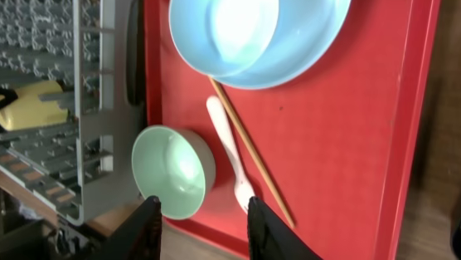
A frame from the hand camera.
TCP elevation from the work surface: 8 inches
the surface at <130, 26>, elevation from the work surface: 1 inch
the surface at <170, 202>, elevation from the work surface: 1 inch
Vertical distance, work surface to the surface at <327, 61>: 0 inches
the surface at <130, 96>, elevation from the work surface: 1 inch
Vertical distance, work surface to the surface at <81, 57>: 4 inches
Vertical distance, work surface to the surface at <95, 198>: 3 inches
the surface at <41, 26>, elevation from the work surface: 1 inch
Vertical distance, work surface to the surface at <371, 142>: 0 inches
